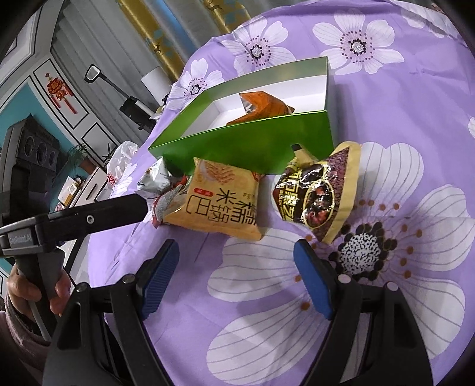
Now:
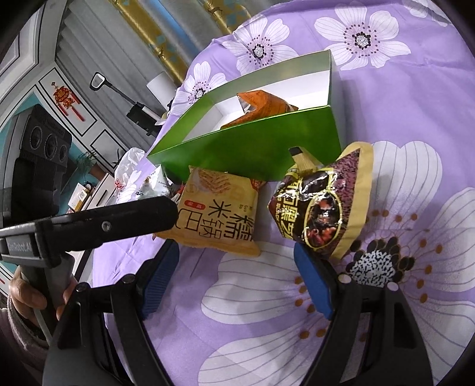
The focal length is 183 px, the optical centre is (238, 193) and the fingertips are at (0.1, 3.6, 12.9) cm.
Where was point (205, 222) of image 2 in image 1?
[214, 207]
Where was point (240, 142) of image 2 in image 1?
[242, 138]
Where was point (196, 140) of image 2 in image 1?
[199, 135]
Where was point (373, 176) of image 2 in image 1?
[360, 171]
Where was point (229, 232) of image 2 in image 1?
[235, 216]
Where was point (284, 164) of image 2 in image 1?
[283, 159]
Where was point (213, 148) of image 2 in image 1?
[216, 142]
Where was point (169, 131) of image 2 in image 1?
[169, 126]
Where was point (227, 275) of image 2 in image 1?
[232, 258]
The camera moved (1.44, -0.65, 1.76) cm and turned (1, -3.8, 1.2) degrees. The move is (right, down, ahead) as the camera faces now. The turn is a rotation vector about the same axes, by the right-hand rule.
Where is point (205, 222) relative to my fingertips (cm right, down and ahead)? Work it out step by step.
Same point in image 1: (214, 207)
Lens distortion: small
Corrected for the turn = (214, 207) rotated by (-1, 3.8, -1.2) degrees = (227, 210)
Disparity in x = 227 − 205 = 22 px
Pixels from centre = 227 − 238 = -11 px
Depth = (focal length × move right − pixels from centre × move ahead) / disparity = (183 × 1.44 − (-11) × 1.76) / 22 = (263.52 − (-19.36)) / 22 = 282.88 / 22 = 12.9 cm
Right of the camera = (x − centre x) × depth / focal length = (205 − 238) × 12.9 / 183 = -2.3 cm
Down from the camera = (y − centre y) × depth / focal length = (222 − 193) × 12.9 / 183 = 2.0 cm
From the fingertips = (right, down, depth) − fingertips = (-2.3, 2.0, 12.9) − (0.1, 3.6, 12.9) = (-2.4, -1.6, 0.0) cm
Between the fingers? maybe
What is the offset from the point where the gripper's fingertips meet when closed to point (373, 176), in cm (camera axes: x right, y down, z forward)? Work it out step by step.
Same point in image 1: (360, 171)
Lens distortion: too large to triangulate
Estimated depth ≈ 12.1 cm
Right of the camera ≈ 11.2 cm
Down from the camera ≈ -1.4 cm
From the fingertips = (right, down, depth) − fingertips = (11.2, -1.4, 12.1) − (0.1, 3.6, 12.9) = (11.1, -5.0, -0.8) cm
Between the fingers? no
